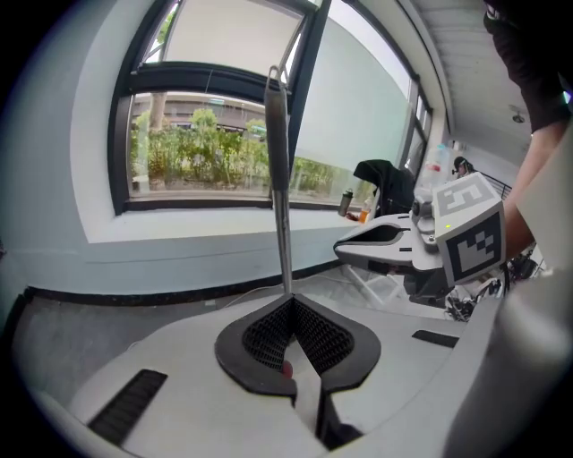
Input: depth of the spot at (253, 288)
(Unit: inches) A rough figure will do.
Output: ~28 inches
Input: Where along the depth axis is the spot at (223, 299), counting from the camera in inches? A rough figure will do.
Output: ~24 inches
Input: From the camera's point of view, is the spot at (201, 241) or the spot at (217, 276) farther away?
Output: The spot at (217, 276)
Input: I need to know which is nearer the camera, the spot at (233, 127) or the spot at (326, 253).
Output: The spot at (233, 127)
Input: What depth would a depth sensor at the camera report for the spot at (391, 230) in inches? A rough figure will do.
Output: ~6 inches
Input: Measure how far the spot at (223, 299) and the spot at (201, 241) are from each other. (Unit: inches) A rough figure will do.
Output: ~14 inches
